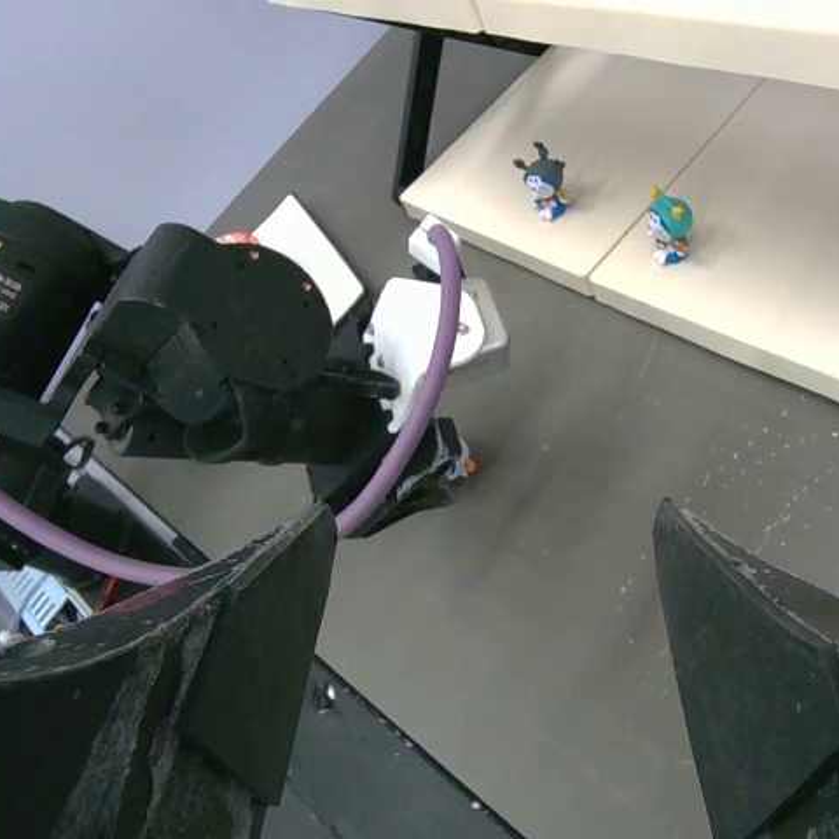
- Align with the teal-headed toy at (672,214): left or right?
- With respect to the fingers, the teal-headed toy at (672,214) is located on the right.
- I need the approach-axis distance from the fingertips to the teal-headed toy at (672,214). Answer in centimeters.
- The approach-axis offset between the TCP and the teal-headed toy at (672,214) is 29.6 centimetres.
